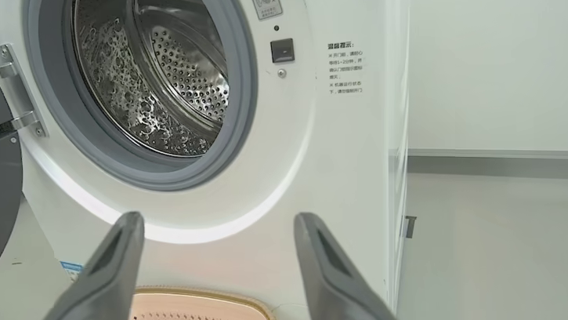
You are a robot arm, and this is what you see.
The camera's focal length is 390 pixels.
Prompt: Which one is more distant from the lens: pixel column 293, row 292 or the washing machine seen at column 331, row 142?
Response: pixel column 293, row 292

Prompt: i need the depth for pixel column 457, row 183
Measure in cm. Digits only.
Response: 105.3

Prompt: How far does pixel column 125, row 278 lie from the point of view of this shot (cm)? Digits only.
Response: 8.3

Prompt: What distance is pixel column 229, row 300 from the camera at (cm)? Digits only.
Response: 53.3

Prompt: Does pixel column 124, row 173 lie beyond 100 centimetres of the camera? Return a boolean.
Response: False

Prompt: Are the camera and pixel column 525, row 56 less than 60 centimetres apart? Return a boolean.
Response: False

